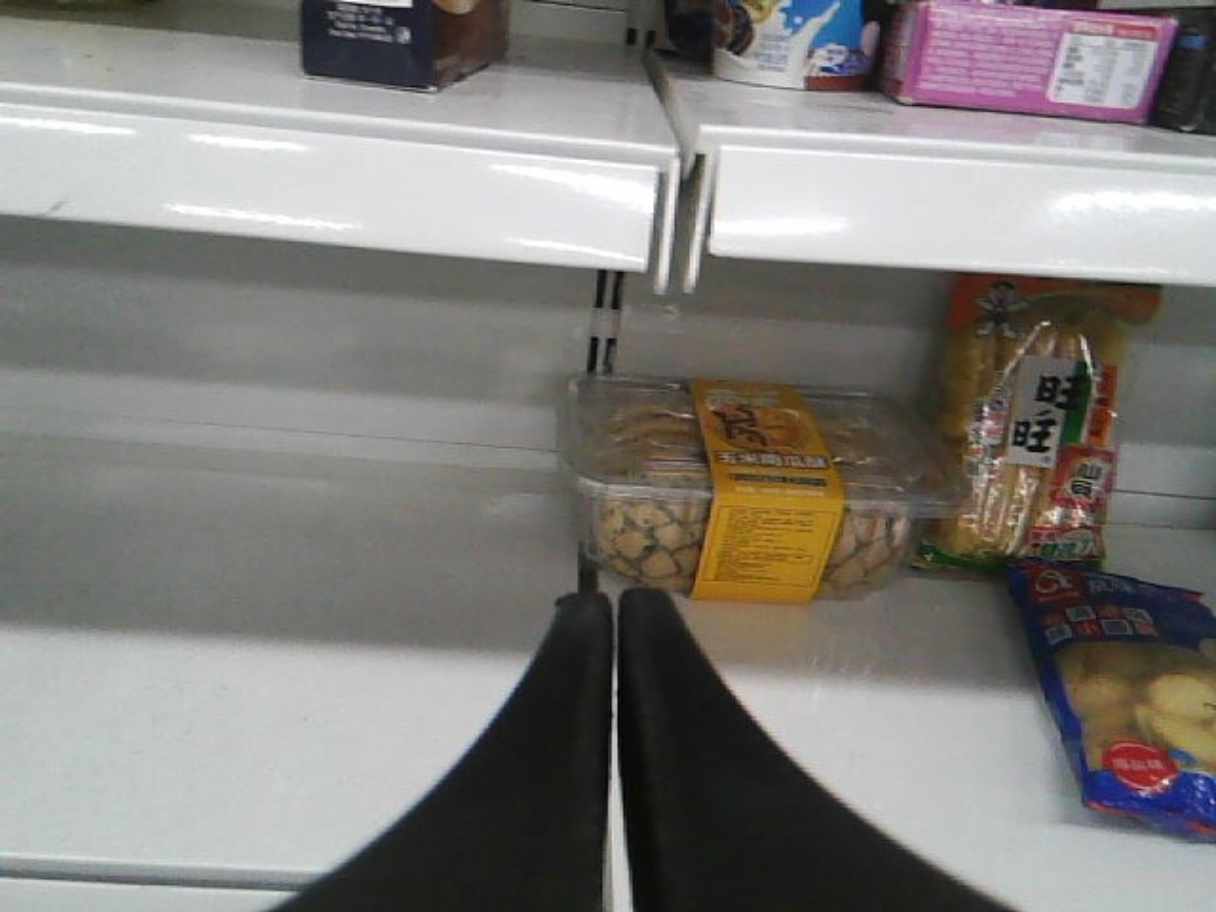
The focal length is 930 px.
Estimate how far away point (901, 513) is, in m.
0.54
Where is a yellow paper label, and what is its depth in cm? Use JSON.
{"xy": [751, 487], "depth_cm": 52.6}
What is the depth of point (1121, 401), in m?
0.63
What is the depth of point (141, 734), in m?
0.45
